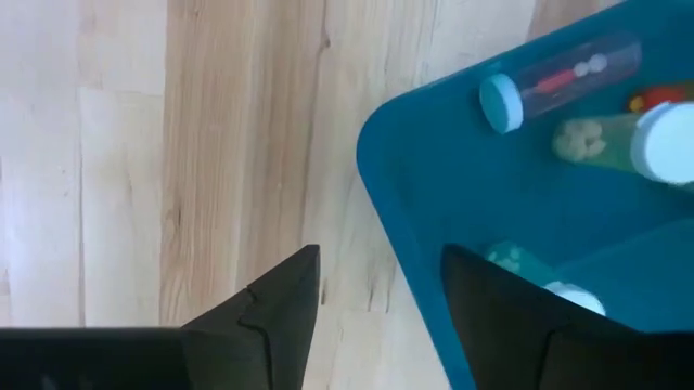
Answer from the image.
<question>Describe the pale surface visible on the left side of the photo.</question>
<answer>light wood planks</answer>
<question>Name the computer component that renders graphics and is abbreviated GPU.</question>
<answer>graphics processing unit</answer>
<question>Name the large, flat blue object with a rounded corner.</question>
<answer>a blue tray</answer>
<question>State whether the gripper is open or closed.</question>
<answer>The gripper is open.</answer>
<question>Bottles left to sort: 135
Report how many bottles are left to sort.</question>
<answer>135 bottles</answer>
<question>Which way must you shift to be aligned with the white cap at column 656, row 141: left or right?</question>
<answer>Pretty sure it's right.</answer>
